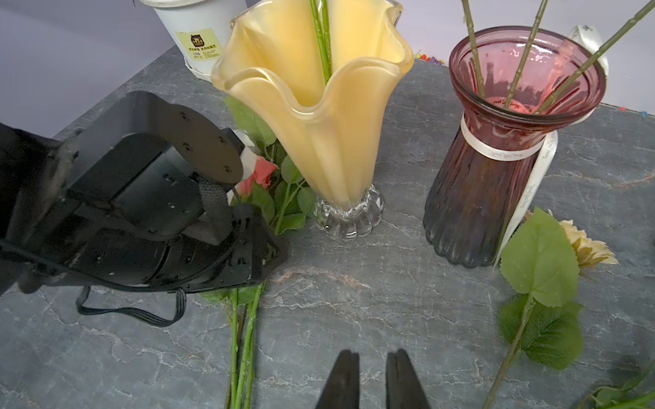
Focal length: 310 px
> Which is the closer of the two, the spot at pixel <519, 383> or the spot at pixel <602, 79>?
The spot at pixel <602, 79> is closer.
> Which is the closer of the two, the spot at pixel <650, 119> or the spot at pixel <468, 327>?
The spot at pixel <468, 327> is closer.
> Taking depth into account, what's the distance between the spot at pixel <491, 316> and the spot at pixel <602, 79>?
About 23.3cm.
> Looking at this photo, what's the depth of the spot at pixel <201, 361>?
34.5cm.
> How much distance separates the camera from the spot at pixel <491, 316>?
Around 31.2cm.
> Where along the depth axis is the spot at pixel <652, 225>, counting from the camera?
About 32.6cm.
> What's the spatial distance between the spot at pixel <468, 327> and the spot at pixel <652, 225>?
Approximately 26.5cm.
